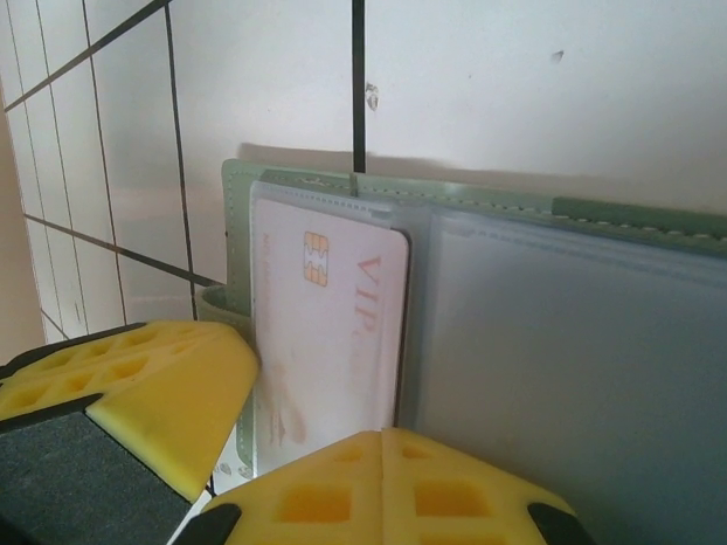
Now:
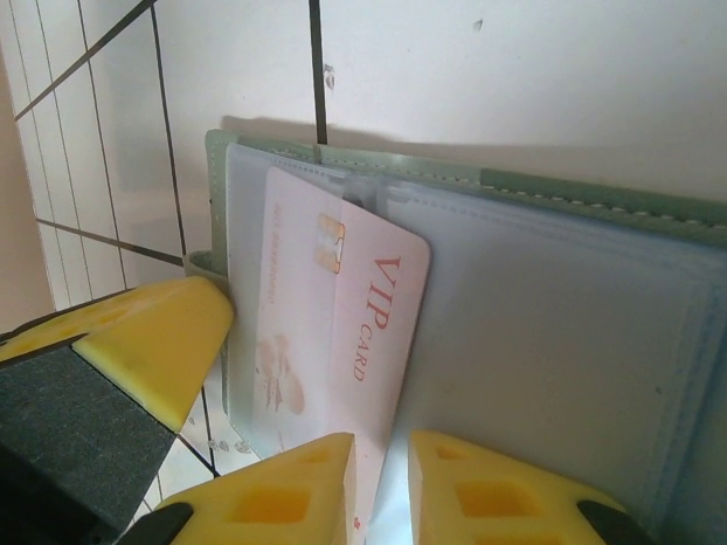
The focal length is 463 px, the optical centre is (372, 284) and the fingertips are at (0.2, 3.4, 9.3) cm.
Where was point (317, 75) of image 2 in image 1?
[357, 94]
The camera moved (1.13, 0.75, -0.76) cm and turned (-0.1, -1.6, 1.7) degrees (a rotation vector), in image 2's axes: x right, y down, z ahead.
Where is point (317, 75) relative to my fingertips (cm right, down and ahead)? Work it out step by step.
Same point in image 1: (357, 94)
Lens distortion: small
Without the rotation = (357, 94) rotated by (0.1, 1.6, -1.7) degrees = (364, 94)
Shift in x = 364 − 317 = 47 px
Pixels from centre = 364 − 372 = -8 px
Depth = (focal length × move right − pixels from centre × move ahead) ÷ shift = (463 × 1.13 − (-8) × (-0.76)) ÷ 47 = (523.19 − 6.08) ÷ 47 = 517.11 ÷ 47 = 11.0 cm
Right of the camera = (x − centre x) × depth ÷ focal length = (317 − 372) × 11.0 ÷ 463 = -1.3 cm
Down from the camera = (y − centre y) × depth ÷ focal length = (75 − 284) × 11.0 ÷ 463 = -5.0 cm
Offset = (right, down, depth) − fingertips = (-1.3, -5.0, 11.0) − (0.2, 3.4, 9.3) = (-1.5, -8.4, 1.7) cm
Between the fingers? no
